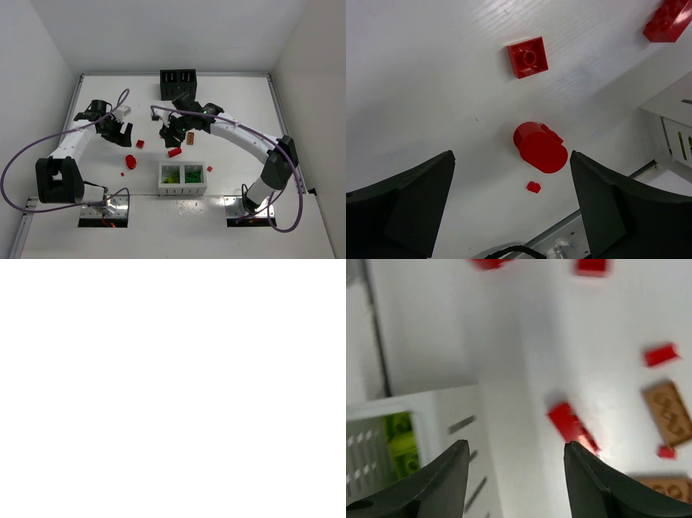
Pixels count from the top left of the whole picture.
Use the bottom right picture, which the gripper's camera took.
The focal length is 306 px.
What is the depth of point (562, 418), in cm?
29.6
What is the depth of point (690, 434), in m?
0.304
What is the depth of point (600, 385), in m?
0.318
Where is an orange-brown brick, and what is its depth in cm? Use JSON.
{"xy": [669, 413], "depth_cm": 30.5}
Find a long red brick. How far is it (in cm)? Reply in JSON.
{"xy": [571, 426], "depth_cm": 29.6}
